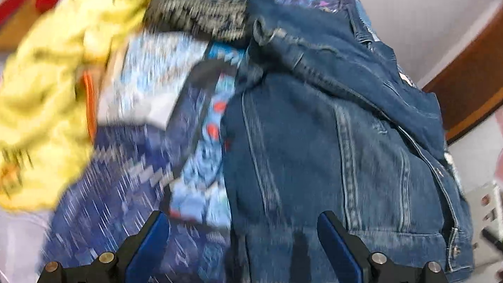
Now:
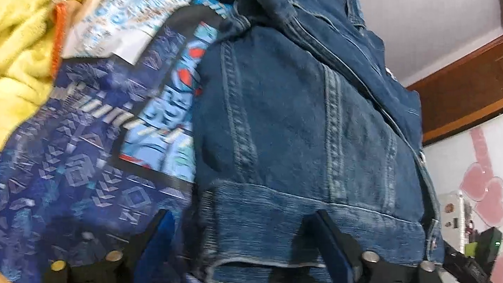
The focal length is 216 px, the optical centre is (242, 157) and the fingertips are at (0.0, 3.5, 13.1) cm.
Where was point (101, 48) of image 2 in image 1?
[134, 114]
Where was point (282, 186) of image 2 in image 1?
[304, 224]
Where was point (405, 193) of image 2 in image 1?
[423, 207]
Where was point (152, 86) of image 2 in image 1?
[186, 144]
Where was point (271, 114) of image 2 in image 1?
[291, 159]
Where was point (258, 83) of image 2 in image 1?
[277, 132]
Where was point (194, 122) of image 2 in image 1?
[226, 176]
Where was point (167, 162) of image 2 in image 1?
[209, 214]
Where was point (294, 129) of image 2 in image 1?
[312, 171]
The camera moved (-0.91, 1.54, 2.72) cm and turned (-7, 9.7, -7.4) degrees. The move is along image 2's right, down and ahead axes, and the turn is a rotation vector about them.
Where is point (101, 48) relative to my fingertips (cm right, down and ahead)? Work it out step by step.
Same point in image 1: (134, 114)
Lens distortion: too large to triangulate
Depth ≈ 15.7 cm
Right of the camera ≈ -13.6 cm
Down from the camera ≈ -10.6 cm
Offset = (right, down, depth) − fingertips = (-13.6, -10.6, 15.7) − (0.0, 3.5, 13.1) = (-13.6, -14.1, 2.6) cm
Is that point where the fingertips would close? no
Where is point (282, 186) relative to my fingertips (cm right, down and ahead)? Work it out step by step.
Same point in image 1: (304, 224)
Lens distortion: too large to triangulate
Depth ≈ 12.0 cm
Right of the camera = (x − centre x) × depth / focal length = (282 − 242) × 12.0 / 216 = 2.2 cm
Down from the camera = (y − centre y) × depth / focal length = (186 − 157) × 12.0 / 216 = 1.6 cm
Offset = (right, down, depth) − fingertips = (2.2, 1.6, 12.0) − (0.0, 3.5, 13.1) = (2.2, -1.9, -1.1) cm
Is that point where the fingertips would close? no
